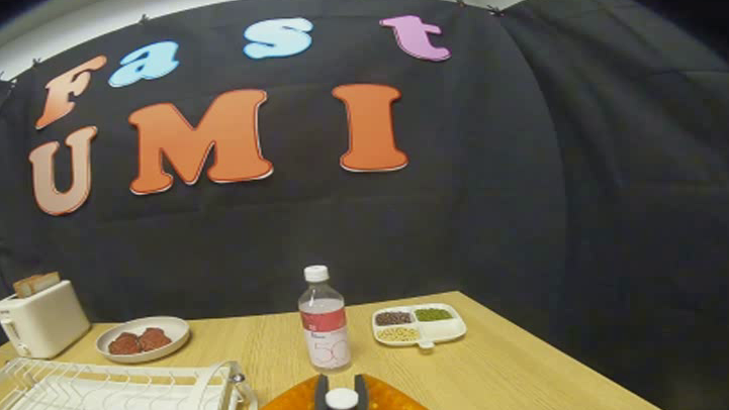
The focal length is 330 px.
How much is the distance from the divided snack tray at pixel (x=419, y=325) to the surface at (x=560, y=154)? In centimeters, please.
Answer: 67 cm
Looking at this photo, what's the depth of the wooden table at pixel (x=536, y=405)? In centimeters, please.
Answer: 27 cm
So how far away from us is the divided snack tray at pixel (x=419, y=325) in this picture? In centimeters, please.
Answer: 51 cm
Can you see whether the surface at (x=560, y=154) or the surface at (x=605, y=189) is farther from the camera?
Answer: the surface at (x=560, y=154)
Please verify whether the lens is less than 40 cm from the surface at (x=444, y=212).
Answer: no
If you measured from the camera, would the surface at (x=278, y=327) or the surface at (x=415, y=79) be closer?
Answer: the surface at (x=278, y=327)
Say the depth of the surface at (x=52, y=242). In centimeters, please.
Answer: 57 cm
what is distance between the wooden table at pixel (x=536, y=405) and the surface at (x=605, y=189)
In centimeters, please.
Answer: 65 cm
